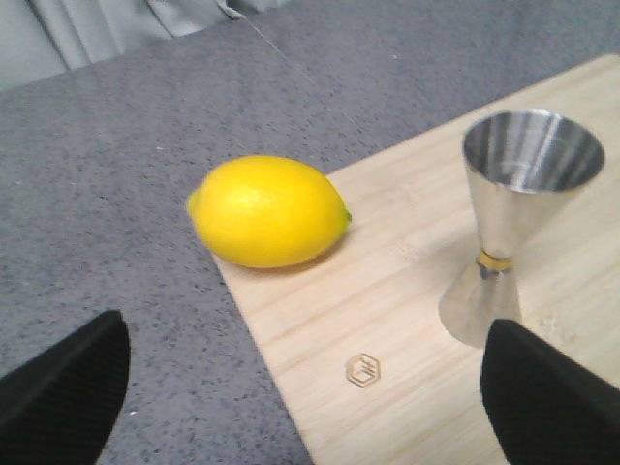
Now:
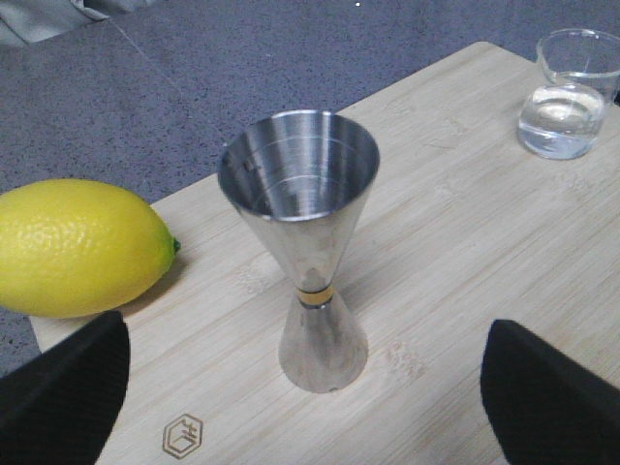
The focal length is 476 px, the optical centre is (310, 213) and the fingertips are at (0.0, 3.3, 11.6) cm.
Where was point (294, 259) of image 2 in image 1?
[502, 226]
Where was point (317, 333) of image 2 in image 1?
[491, 296]
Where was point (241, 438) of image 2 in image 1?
[415, 376]
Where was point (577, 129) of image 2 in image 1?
out of view
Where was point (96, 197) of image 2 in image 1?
[297, 171]
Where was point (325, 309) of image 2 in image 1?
[503, 275]
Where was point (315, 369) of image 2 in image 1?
[482, 326]
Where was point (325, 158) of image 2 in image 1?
[542, 151]
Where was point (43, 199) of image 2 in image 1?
[260, 169]
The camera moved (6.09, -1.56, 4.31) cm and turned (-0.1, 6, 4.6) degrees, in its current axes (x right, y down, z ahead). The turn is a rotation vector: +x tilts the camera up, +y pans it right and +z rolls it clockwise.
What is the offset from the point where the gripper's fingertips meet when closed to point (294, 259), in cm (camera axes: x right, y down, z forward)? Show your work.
In image 1: (502, 226)
Lens distortion: small
Corrected for the turn = (502, 226) rotated by (0.1, -6, -4.6) degrees = (447, 212)
Parallax in x = 447 - 294 = 153 px
Pixels from centre = 447 - 310 = 137 px
Depth = (focal length × move right - pixels from centre × move ahead) / parallax = (476 × 6.09 - 137 × 4.31) / 153 = (2898.84 - 590.47) / 153 = 2308.37 / 153 = 15.1 cm
Right of the camera = (x - centre x) × depth / focal length = (294 - 310) × 15.1 / 476 = -0.5 cm
Down from the camera = (y - centre y) × depth / focal length = (259 - 213) × 15.1 / 476 = 1.5 cm
From the fingertips = (right, down, depth) - fingertips = (-0.5, 1.5, 15.1) - (0.0, 3.3, 11.6) = (-0.5, -1.8, 3.5) cm
Is that point where the fingertips would close? no
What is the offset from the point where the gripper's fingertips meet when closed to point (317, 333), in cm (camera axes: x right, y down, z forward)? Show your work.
In image 1: (491, 296)
Lens distortion: small
Corrected for the turn = (491, 296) rotated by (0.1, -6, -4.6) degrees = (442, 280)
Parallax in x = 442 - 317 = 125 px
Pixels from centre = 442 - 310 = 132 px
Depth = (focal length × move right - pixels from centre × move ahead) / parallax = (476 × 6.09 - 132 × 4.31) / 125 = (2898.84 - 568.92) / 125 = 2329.92 / 125 = 18.6 cm
Right of the camera = (x - centre x) × depth / focal length = (317 - 310) × 18.6 / 476 = 0.3 cm
Down from the camera = (y - centre y) × depth / focal length = (333 - 213) × 18.6 / 476 = 4.7 cm
From the fingertips = (right, down, depth) - fingertips = (0.3, 4.7, 18.6) - (0.0, 3.3, 11.6) = (0.3, 1.4, 7.0) cm
Is that point where the fingertips would close? no
